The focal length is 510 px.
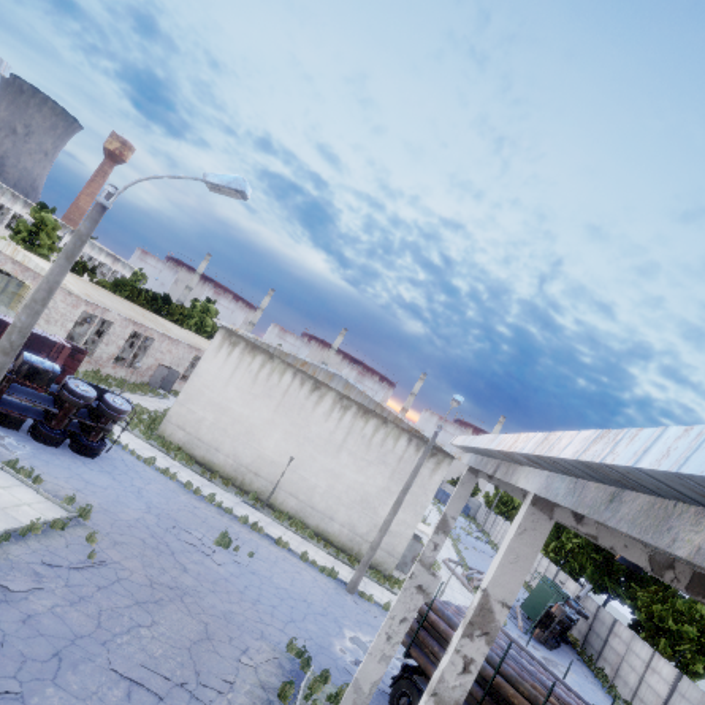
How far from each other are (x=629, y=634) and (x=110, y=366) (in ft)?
141

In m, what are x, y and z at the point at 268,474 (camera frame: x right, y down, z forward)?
(-4.90, 7.34, 30.28)

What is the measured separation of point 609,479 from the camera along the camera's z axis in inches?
138

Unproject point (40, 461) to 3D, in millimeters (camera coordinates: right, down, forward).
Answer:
(-11673, 4179, 19717)

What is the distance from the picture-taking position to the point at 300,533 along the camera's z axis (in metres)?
28.0

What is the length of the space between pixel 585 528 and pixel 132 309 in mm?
45783

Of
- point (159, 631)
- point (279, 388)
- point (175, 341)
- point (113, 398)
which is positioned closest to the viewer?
point (159, 631)

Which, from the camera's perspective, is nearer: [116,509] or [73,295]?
[116,509]

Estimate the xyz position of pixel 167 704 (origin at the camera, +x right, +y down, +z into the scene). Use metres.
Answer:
(-3.99, 7.67, 11.07)

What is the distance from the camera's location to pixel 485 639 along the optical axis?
6.18 metres

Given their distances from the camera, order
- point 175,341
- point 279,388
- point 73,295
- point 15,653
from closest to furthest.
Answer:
point 15,653
point 279,388
point 73,295
point 175,341

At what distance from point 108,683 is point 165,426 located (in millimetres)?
21676

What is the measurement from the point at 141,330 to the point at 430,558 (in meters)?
36.1

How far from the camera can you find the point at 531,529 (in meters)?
6.33

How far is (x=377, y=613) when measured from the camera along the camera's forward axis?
2272 cm

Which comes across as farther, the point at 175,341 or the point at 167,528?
the point at 175,341

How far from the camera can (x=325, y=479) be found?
29863 millimetres

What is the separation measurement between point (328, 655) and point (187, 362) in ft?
132

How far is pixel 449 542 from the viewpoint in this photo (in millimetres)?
54204

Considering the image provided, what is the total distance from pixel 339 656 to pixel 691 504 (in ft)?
57.1

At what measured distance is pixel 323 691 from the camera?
14561mm

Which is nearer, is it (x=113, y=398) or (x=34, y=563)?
(x=34, y=563)

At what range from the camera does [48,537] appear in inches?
591
